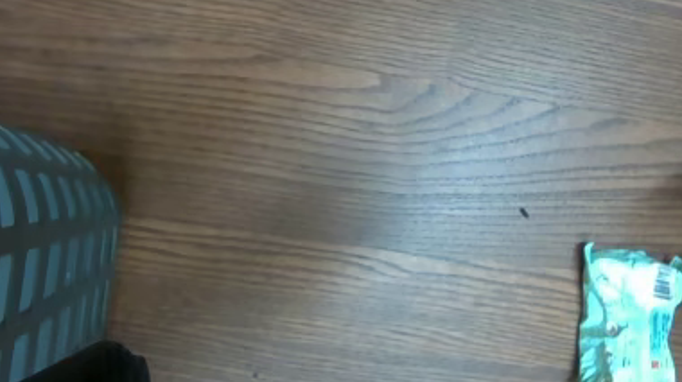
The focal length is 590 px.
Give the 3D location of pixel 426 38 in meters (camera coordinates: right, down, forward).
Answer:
(0.061, -0.109, 0.408)

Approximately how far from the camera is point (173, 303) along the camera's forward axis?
0.414 m

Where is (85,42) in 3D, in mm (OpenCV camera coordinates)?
(-168, -100, 410)

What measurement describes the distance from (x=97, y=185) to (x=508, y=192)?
0.267 metres

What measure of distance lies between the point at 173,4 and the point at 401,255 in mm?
232

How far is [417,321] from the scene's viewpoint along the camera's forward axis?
1.356 ft

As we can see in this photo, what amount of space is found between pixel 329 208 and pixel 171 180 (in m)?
0.108

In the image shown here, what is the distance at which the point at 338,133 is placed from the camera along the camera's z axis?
41.0 centimetres

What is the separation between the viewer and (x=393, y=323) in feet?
1.357

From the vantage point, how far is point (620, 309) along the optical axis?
40.4cm

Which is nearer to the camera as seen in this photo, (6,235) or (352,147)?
(6,235)

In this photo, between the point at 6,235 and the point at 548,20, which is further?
the point at 548,20

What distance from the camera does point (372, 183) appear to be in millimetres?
411

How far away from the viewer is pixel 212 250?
0.413m

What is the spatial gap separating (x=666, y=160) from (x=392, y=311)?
0.767 feet

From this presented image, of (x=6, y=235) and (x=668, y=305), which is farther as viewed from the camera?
(x=668, y=305)

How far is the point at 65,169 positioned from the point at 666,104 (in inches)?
15.65

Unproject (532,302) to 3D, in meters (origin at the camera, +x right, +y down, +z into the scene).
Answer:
(0.139, 0.081, 0.412)

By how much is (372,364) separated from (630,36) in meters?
0.306

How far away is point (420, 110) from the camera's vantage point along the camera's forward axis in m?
0.409

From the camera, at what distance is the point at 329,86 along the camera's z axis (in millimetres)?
410
